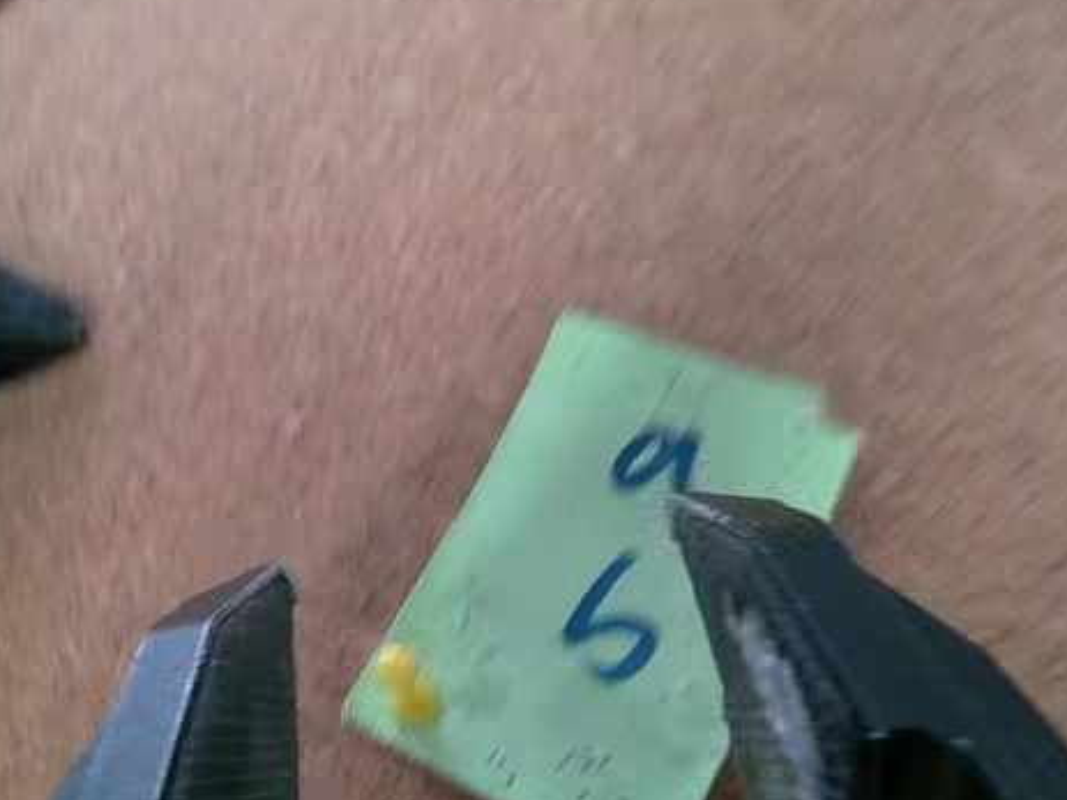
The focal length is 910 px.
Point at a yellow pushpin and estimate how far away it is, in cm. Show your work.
Location: (411, 690)
Endpoints: (388, 644), (426, 725)
Span in the image = √((426 - 388)² + (725 - 644)²) = 89 px
Physical span ≈ 1.4 cm
Depth = focal length × physical span / span in the image = 910 × 1.4 / 89 = 14.3 cm
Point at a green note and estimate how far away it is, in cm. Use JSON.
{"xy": [549, 621], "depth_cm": 14.0}
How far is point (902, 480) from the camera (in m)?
0.138
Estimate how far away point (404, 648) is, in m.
0.144
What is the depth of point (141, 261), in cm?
20.2
